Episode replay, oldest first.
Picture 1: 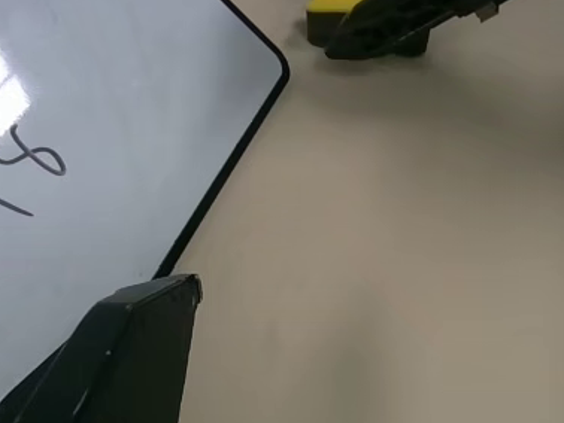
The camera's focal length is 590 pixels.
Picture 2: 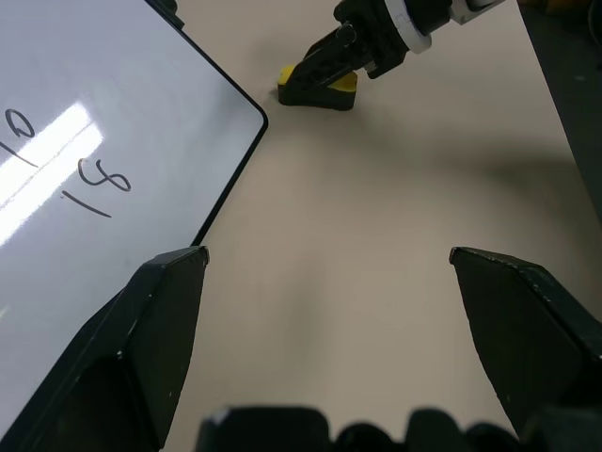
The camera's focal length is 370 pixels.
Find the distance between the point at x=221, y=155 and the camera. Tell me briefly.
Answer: Close to 30cm.
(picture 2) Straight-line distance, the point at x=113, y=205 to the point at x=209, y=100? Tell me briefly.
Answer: Approximately 13cm.
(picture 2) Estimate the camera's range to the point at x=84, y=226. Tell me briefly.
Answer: The point at x=84, y=226 sits about 20cm away.
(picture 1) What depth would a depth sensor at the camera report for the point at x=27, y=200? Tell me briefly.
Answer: I'd say 22cm.
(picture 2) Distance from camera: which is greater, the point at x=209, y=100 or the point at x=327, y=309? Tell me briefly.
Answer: The point at x=209, y=100, I'd say.
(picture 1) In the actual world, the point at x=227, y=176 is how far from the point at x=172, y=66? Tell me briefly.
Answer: That's roughly 6cm.
